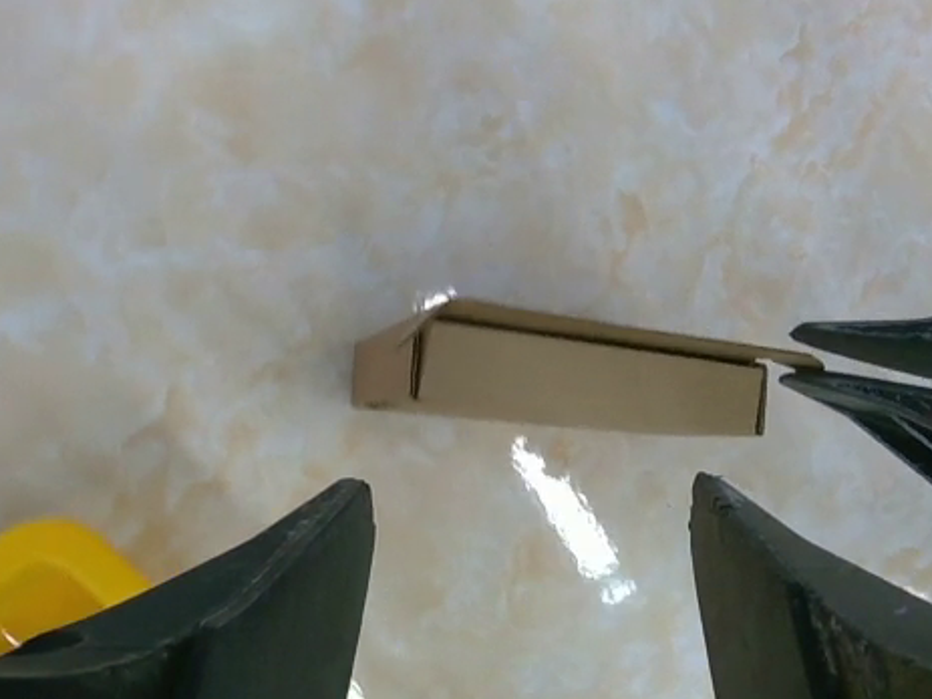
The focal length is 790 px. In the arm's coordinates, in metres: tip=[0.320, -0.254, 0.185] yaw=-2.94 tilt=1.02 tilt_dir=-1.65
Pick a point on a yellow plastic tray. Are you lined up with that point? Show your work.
Yellow plastic tray: at (45, 575)
Going straight down, the gripper lands at: (353, 481)
Gap right in the image ~ -0.096 m
Gap up in the image ~ -0.023 m
Image right, in the arm's axes = (cos(yaw), sin(yaw)) = (cos(-2.94), sin(-2.94)) = (-0.980, -0.200)
Image up, in the arm's axes = (-sin(yaw), cos(yaw)) = (0.200, -0.980)
Move = gap right * image right + gap up * image up = -0.096 * (-0.980, -0.200) + (-0.023) * (0.200, -0.980) = (0.089, 0.042) m
New position = tip + move = (0.320, -0.254) + (0.089, 0.042) = (0.409, -0.212) m
Length of the move = sqrt(0.089**2 + 0.042**2) = 0.098 m
Lined up (within 0.02 m)? 0.098 >= 0.02, so no
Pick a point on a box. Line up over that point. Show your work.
Box: at (466, 359)
Going straight down, the gripper lands at: (353, 481)
Gap right in the image ~ 0.016 m
Gap up in the image ~ 0.038 m
Image right, in the arm's axes = (cos(yaw), sin(yaw)) = (cos(-2.94), sin(-2.94)) = (-0.980, -0.200)
Image up, in the arm's axes = (-sin(yaw), cos(yaw)) = (0.200, -0.980)
Move = gap right * image right + gap up * image up = 0.016 * (-0.980, -0.200) + 0.038 * (0.200, -0.980) = (-0.008, -0.040) m
New position = tip + move = (0.320, -0.254) + (-0.008, -0.040) = (0.312, -0.294) m
Length of the move = sqrt((-0.008)**2 + (-0.040)**2) = 0.041 m
Lined up to begin with (within 0.02 m)? 0.041 >= 0.02, so no
